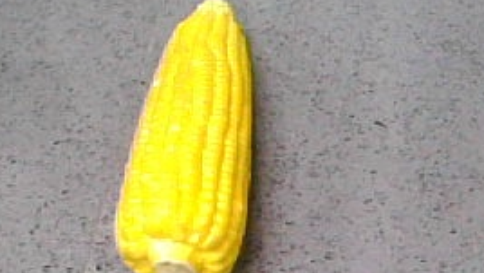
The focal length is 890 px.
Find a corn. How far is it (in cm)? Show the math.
Pixel: (190, 158)
Endpoints: (134, 138), (254, 153)
Size in pixels = sqrt((254 - 134)^2 + (153 - 138)^2) = 121 px
Real size ≈ 5.2 cm
Distance = focal length * real size / size in pixels = 890 * 5.2 / 121 = 38.2 cm
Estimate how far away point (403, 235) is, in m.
0.384
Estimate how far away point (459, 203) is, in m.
0.395
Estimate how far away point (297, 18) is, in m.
0.495
